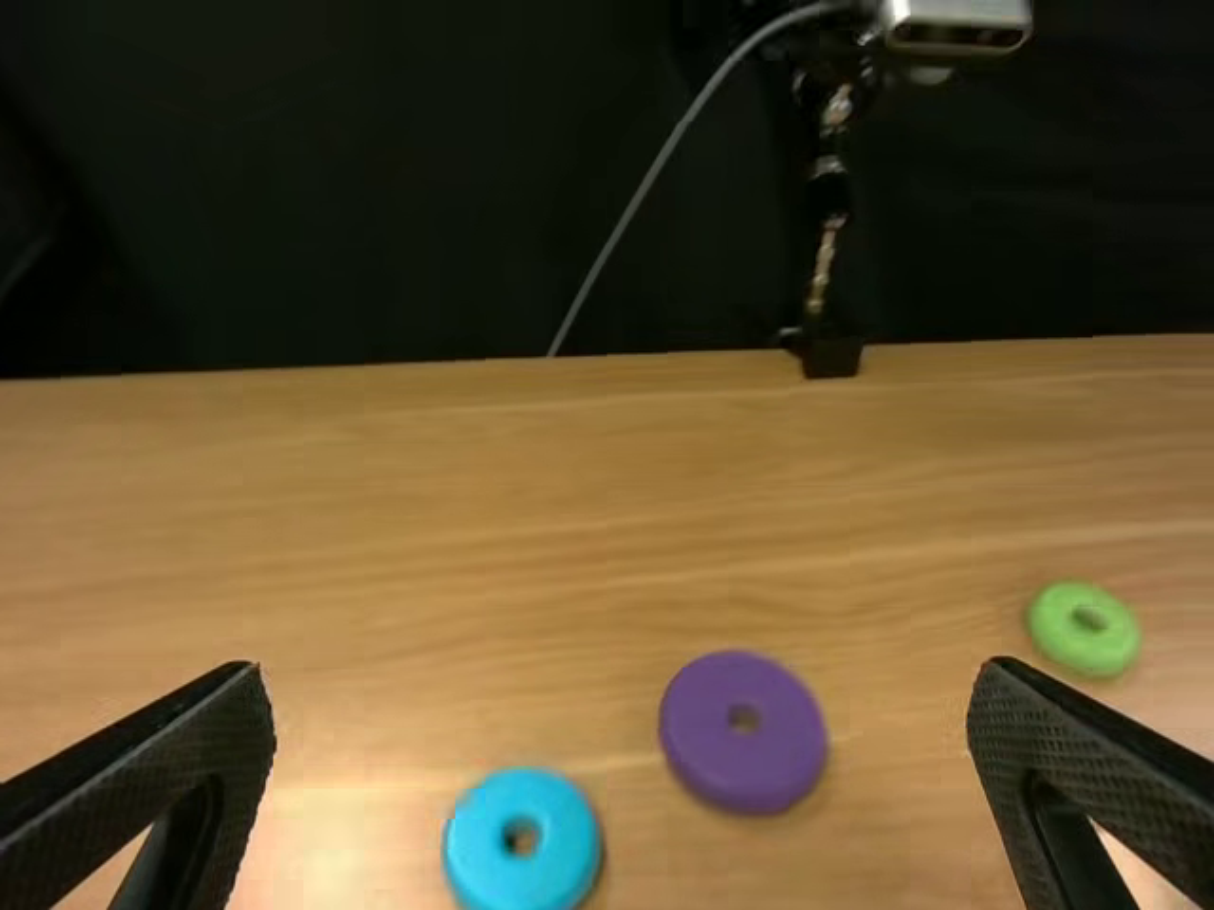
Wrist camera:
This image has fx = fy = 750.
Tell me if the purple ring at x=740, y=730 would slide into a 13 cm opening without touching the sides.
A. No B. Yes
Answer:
B
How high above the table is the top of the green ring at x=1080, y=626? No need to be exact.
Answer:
2 cm
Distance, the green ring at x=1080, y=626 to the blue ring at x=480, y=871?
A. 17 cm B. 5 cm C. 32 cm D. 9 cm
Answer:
C
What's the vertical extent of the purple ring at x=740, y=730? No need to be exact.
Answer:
2 cm
